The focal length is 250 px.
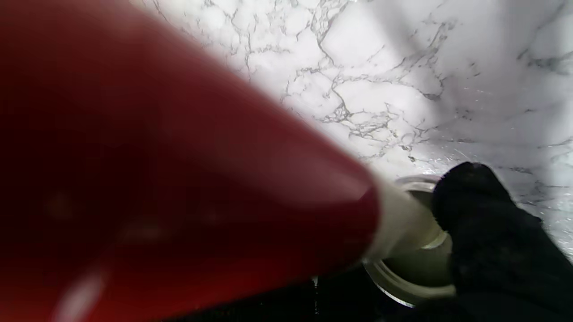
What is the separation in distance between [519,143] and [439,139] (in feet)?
0.226

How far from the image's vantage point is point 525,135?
8.80 inches

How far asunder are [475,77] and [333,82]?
0.138 metres

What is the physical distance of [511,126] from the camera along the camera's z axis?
0.729 ft

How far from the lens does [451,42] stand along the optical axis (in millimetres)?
189

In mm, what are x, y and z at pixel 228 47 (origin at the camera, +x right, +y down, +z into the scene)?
(-74, -165, 343)

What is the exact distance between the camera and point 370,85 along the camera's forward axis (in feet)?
0.879

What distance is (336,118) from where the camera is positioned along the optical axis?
1.161 ft

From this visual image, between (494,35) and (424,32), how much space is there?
0.046 metres

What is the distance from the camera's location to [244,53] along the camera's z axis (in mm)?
336

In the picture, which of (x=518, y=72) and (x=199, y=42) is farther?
(x=199, y=42)

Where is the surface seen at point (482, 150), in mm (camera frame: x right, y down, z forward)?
(221, -15, 265)

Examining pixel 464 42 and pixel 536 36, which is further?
pixel 464 42

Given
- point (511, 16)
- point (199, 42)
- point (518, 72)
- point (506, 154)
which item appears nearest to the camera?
point (511, 16)

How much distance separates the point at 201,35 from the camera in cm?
35.1

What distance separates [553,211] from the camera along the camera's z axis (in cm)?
28.6

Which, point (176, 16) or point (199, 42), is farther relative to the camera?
point (199, 42)

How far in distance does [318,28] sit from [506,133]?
20.8 centimetres

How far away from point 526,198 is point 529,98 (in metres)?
0.167

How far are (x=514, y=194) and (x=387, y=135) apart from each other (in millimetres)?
166

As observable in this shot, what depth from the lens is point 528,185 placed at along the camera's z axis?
0.897 ft

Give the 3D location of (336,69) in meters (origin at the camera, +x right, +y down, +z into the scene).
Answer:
(0.063, -0.107, 0.275)

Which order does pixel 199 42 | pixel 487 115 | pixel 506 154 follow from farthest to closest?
pixel 199 42, pixel 506 154, pixel 487 115
